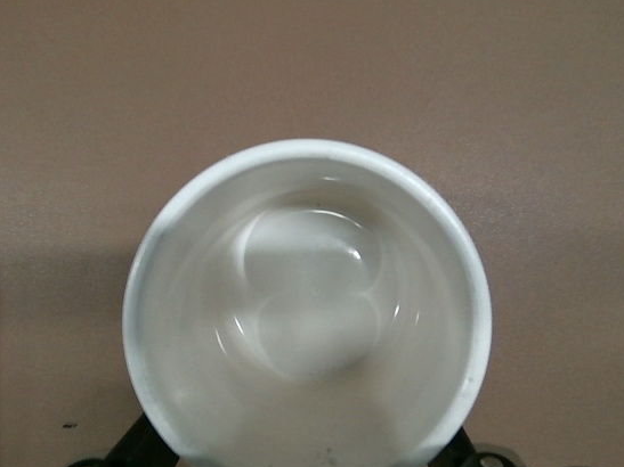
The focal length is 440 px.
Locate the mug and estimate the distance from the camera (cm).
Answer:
(305, 325), 18.8 cm

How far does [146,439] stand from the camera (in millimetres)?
126

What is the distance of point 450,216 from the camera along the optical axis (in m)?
0.12

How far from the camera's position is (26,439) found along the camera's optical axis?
20.2cm

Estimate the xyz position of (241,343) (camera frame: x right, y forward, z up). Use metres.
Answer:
(-0.029, 0.182, -0.045)

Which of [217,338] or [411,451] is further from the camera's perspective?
[217,338]

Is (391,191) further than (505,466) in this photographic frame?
Yes

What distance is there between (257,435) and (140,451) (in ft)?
0.11

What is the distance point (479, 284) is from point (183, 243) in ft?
0.29

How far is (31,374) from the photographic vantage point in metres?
0.20

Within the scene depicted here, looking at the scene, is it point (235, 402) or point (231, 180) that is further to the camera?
point (235, 402)

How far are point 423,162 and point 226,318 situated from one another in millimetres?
109

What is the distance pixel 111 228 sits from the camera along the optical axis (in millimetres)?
203

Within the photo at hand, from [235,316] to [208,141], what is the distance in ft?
0.26

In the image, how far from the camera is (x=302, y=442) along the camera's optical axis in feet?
0.46

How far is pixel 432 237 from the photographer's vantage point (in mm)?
136

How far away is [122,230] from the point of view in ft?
0.67

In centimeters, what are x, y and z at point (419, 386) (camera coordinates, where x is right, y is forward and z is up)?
(3.5, 14.2, -5.0)
